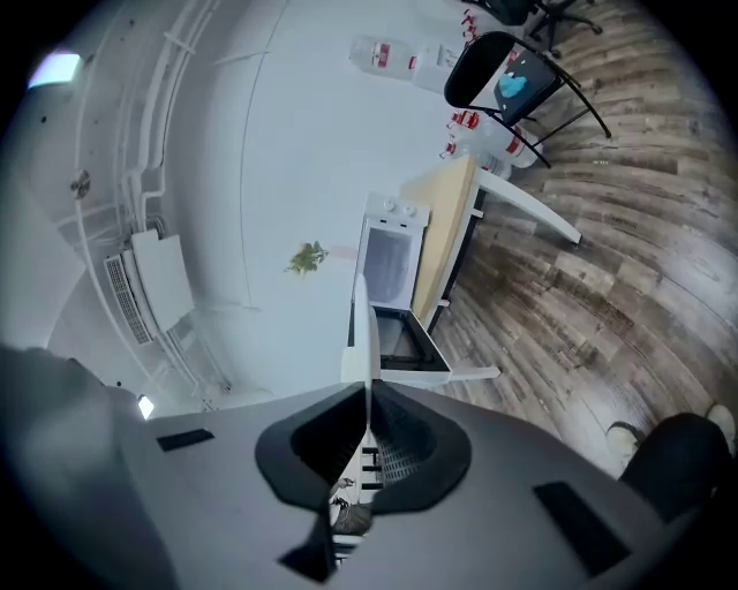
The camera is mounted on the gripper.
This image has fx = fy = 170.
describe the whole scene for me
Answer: it's a fisheye view, tilted on its side, of a room with pale walls and a wood-look floor. a white microwave sits on a wooden-topped table near a small plant, with a black folding chair and big clear bottles nearby. the dark gripper fills the bottom of the view, and someone's leg and shoes show at the lower right.
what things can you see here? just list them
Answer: microwave, plant, table, chairs, water jugs, ceiling light, someone's shoes
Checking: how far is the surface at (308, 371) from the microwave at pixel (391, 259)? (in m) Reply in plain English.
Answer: Somewhere around 2.319 m.
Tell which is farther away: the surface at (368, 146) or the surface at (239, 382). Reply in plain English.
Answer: The surface at (239, 382) is more distant.
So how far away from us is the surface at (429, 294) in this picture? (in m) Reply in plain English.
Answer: The camera is 0.583 m from the surface at (429, 294).
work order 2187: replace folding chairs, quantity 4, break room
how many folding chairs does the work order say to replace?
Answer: 4 chairs
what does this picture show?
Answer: a tilted wide-angle view from a gripper of a room with a microwave on a table, a folding chair and some large clear bottles.
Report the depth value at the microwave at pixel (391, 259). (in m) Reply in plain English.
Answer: It's 0.678 m away.
